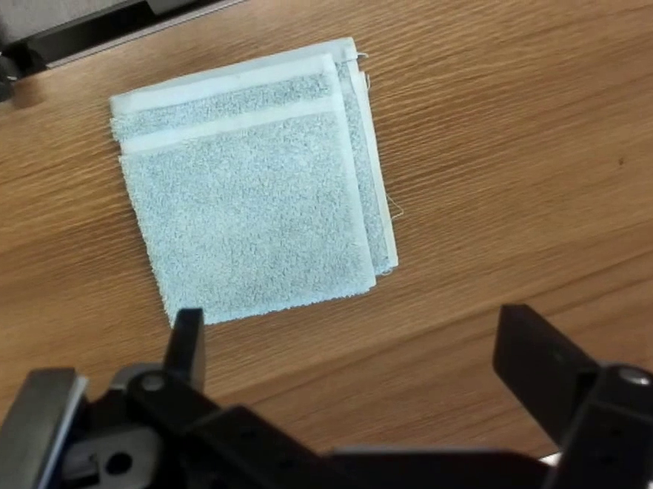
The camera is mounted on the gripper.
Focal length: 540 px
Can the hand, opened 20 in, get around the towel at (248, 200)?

Yes.

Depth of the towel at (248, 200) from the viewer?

The depth is 37.2 cm.

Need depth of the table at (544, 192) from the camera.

I'd estimate 40.7 cm.

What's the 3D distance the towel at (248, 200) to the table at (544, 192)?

I'd say 22.3 cm.

